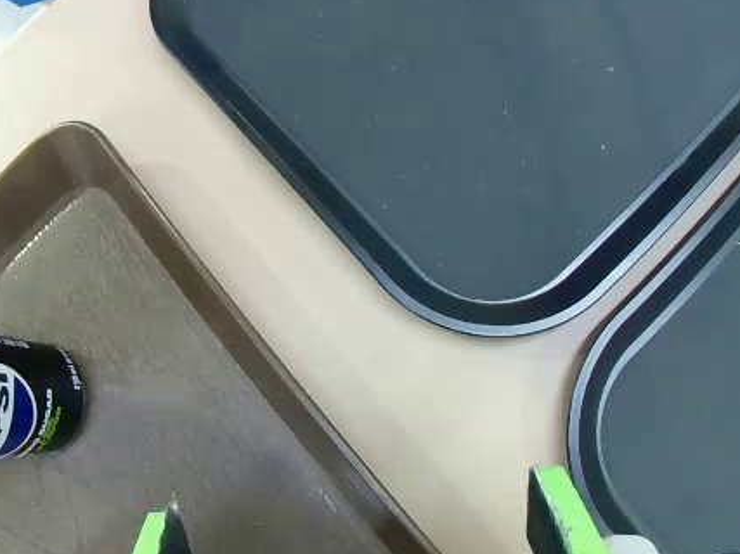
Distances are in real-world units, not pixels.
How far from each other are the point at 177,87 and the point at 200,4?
4.6cm

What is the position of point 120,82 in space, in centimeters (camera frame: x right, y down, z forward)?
(-12.0, -9.6, 28.0)

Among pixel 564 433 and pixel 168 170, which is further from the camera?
pixel 168 170

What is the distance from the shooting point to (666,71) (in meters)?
0.254

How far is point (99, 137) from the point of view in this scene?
24.8cm

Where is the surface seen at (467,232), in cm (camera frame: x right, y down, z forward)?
(3.9, -1.8, 25.0)

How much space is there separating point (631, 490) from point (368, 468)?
0.107 m

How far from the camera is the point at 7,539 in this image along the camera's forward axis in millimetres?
243

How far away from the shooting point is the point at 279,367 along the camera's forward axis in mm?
231

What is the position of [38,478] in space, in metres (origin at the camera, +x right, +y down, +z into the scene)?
(-0.149, 0.091, 0.246)

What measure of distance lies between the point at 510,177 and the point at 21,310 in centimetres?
22.6

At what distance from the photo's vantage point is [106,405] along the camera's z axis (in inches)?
9.80

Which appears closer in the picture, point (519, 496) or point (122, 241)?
point (519, 496)

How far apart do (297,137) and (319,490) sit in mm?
146

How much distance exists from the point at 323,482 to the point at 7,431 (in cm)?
12.1

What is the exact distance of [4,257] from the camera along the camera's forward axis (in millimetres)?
267

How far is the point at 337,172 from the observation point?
0.259m

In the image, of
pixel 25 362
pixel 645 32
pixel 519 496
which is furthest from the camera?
pixel 645 32

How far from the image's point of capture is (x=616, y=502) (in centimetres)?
22.6

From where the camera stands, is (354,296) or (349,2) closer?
(354,296)

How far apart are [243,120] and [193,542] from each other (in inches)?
7.13

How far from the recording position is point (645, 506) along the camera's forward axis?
8.84 inches

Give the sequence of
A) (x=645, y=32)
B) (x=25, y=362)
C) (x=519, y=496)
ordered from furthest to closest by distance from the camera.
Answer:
(x=645, y=32) → (x=519, y=496) → (x=25, y=362)
